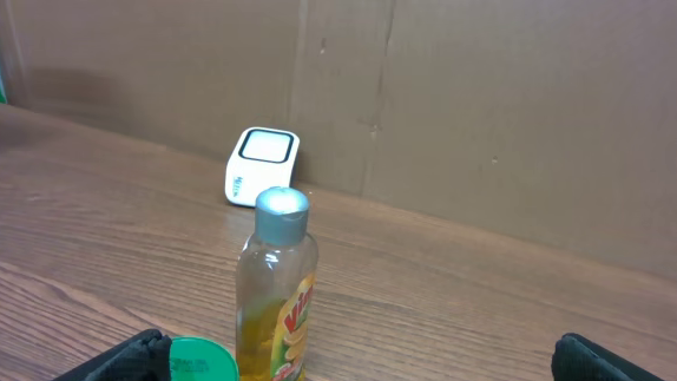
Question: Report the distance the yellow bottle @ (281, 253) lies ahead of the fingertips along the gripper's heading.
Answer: approx. 12.0 cm

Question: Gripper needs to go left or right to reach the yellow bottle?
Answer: left

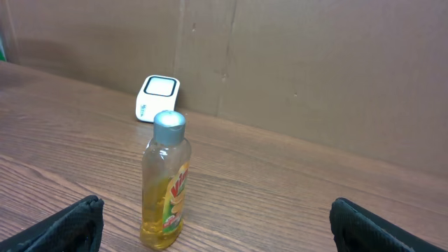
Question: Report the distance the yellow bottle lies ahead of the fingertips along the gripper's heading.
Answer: approx. 11.4 cm

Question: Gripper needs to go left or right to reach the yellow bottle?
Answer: left

